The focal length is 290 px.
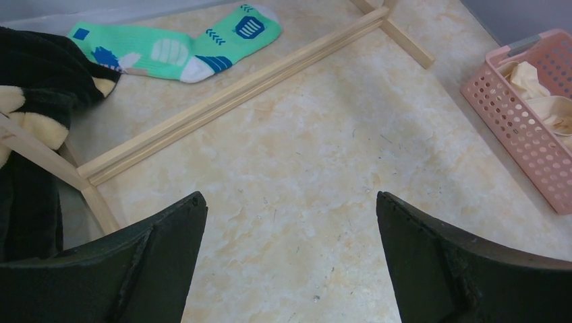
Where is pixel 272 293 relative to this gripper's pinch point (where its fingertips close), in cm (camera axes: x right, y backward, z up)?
(-2.3, -22.0, -14.9)

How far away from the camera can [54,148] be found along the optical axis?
1.053ft

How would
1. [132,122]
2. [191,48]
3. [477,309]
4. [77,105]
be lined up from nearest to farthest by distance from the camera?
1. [477,309]
2. [77,105]
3. [132,122]
4. [191,48]

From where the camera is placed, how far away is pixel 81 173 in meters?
0.355

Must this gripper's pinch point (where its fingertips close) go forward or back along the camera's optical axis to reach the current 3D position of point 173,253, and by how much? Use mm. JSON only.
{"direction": "back", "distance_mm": 42}

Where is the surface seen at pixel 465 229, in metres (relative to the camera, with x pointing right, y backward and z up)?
(0.266, -0.440, -0.104)

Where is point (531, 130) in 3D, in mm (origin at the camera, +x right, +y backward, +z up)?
(380, -456, 48)

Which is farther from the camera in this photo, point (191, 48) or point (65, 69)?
point (191, 48)

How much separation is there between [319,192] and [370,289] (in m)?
0.148

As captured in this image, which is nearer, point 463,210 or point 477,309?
point 477,309

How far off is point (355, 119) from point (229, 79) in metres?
0.224

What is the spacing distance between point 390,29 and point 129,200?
0.554 m

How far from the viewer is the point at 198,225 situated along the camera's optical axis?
13.7 centimetres

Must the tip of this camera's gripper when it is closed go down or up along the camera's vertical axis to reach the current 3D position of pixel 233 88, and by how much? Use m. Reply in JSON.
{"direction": "up", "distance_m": 0.128}

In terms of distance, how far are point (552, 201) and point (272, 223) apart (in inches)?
18.01

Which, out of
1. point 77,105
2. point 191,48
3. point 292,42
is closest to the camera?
point 77,105

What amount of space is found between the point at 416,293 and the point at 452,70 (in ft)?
1.935

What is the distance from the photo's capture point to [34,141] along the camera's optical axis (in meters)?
0.278

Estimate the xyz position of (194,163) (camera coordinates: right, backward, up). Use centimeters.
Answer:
(-14.0, -42.4, -0.3)

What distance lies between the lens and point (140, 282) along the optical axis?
0.085 metres

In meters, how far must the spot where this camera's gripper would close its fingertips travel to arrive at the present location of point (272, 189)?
0.277

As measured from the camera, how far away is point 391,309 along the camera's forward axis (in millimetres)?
380

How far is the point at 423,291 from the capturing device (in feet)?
0.317

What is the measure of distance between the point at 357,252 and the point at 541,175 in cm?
33.9

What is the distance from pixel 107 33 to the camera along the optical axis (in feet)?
1.556

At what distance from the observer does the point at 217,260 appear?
0.376m

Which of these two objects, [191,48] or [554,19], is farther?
[554,19]
